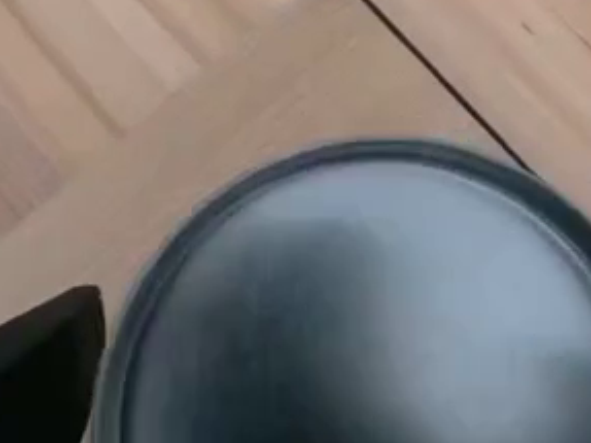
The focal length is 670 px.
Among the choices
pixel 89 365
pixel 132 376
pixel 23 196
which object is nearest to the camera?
pixel 132 376

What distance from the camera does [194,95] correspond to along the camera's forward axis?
7.06 inches

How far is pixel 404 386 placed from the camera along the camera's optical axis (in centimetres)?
8.0

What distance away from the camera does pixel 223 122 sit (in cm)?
17.9

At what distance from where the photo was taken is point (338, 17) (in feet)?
0.607

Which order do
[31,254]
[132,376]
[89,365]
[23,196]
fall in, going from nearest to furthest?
[132,376], [89,365], [31,254], [23,196]

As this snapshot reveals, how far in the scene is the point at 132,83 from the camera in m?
0.224

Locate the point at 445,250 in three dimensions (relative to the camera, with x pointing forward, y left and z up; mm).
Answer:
(81, -18, -3)

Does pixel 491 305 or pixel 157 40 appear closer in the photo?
pixel 491 305

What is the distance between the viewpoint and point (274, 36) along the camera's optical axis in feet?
0.601

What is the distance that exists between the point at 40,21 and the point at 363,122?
4.84 inches

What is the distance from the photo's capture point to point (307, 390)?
80 millimetres

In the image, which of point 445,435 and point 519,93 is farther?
point 519,93

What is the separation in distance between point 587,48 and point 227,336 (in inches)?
8.29

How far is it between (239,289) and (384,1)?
18.2 cm

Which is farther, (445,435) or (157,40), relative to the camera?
(157,40)

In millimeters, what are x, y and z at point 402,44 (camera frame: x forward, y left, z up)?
(185, -30, 50)

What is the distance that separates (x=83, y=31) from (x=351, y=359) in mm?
185

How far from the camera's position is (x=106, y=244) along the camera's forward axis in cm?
17.2

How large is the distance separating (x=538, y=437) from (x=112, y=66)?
0.189m

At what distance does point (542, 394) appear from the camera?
0.079 meters

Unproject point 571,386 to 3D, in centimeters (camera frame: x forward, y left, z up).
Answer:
(7.9, -3.2, -1.9)

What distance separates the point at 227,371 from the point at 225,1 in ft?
0.591
